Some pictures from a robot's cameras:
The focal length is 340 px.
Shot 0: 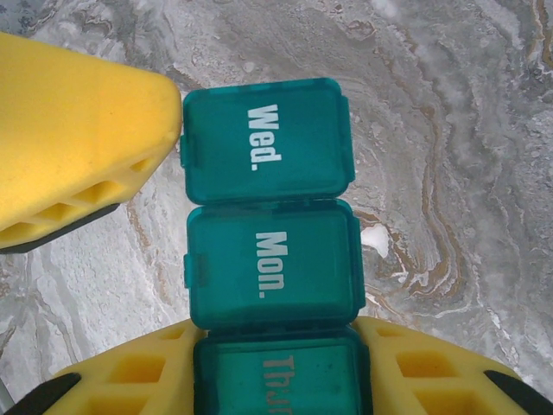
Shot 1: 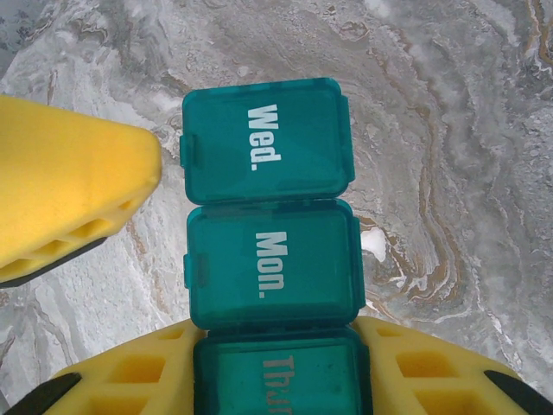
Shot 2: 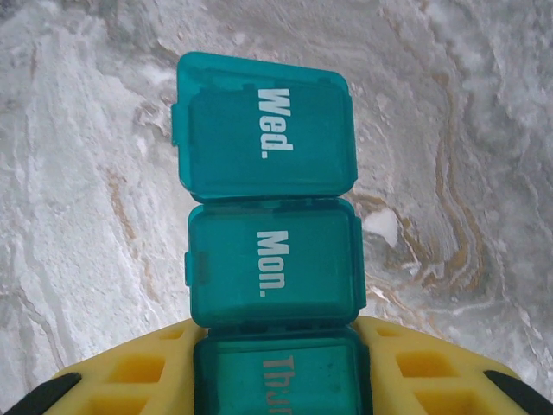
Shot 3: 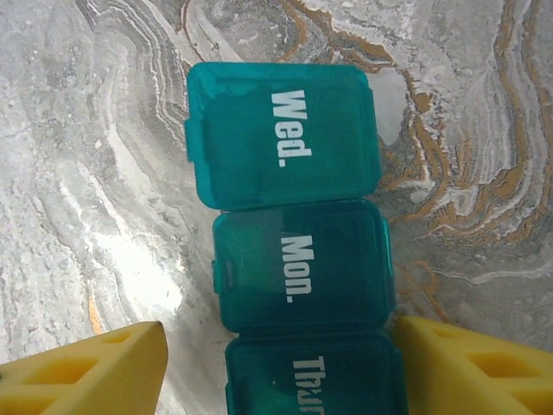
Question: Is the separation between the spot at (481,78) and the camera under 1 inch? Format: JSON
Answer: {"value": false}

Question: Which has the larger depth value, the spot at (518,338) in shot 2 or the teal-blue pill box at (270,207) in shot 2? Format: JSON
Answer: {"value": "spot at (518,338) in shot 2"}

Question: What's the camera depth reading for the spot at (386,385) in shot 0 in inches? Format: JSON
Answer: {"value_in": 2.6}

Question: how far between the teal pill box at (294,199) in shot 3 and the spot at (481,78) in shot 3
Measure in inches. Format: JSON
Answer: {"value_in": 2.5}

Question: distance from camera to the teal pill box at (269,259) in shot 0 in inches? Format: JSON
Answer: {"value_in": 3.0}

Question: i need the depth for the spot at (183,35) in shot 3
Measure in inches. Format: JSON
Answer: {"value_in": 4.2}

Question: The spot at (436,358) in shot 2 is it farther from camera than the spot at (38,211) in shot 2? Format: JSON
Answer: {"value": false}

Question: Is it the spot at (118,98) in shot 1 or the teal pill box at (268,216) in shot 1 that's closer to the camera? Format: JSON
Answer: {"value": "teal pill box at (268,216) in shot 1"}

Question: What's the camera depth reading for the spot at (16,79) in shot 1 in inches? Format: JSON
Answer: {"value_in": 17.0}

